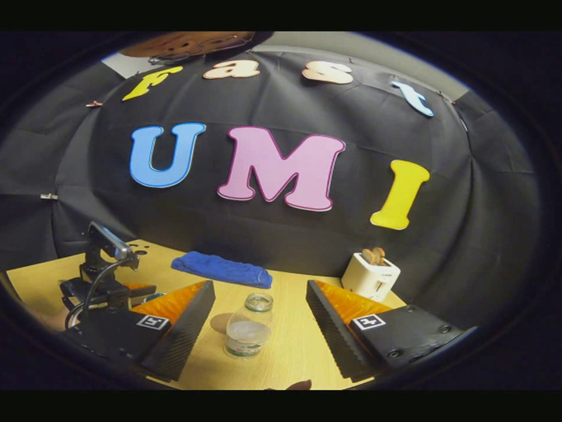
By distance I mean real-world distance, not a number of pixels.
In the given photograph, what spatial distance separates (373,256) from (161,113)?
41.18 inches

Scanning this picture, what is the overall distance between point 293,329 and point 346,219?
437mm

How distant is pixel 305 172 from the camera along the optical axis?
55.2 centimetres

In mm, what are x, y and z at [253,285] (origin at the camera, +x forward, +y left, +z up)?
(552, 90, -288)

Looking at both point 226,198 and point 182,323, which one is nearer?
point 182,323

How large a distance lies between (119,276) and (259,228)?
0.573 m

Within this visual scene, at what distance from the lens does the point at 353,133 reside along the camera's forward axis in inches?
19.99

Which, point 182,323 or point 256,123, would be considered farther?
point 256,123

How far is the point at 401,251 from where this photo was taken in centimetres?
61.7

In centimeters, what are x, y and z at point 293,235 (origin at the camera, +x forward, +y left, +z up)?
(62.6, -4.5, -9.9)

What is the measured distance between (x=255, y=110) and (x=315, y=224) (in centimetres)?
49.4

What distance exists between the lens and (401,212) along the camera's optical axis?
564 mm

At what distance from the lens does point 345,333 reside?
2.44 inches

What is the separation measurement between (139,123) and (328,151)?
0.775 metres

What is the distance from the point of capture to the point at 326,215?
0.597 meters

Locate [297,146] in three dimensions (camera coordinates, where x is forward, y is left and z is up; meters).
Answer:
(0.530, -0.058, 0.233)

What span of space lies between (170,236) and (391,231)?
921 millimetres

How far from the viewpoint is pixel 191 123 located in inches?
19.72

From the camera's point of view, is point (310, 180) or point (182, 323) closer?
point (182, 323)

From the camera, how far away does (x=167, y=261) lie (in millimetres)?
585

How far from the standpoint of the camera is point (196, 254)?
65.1 cm
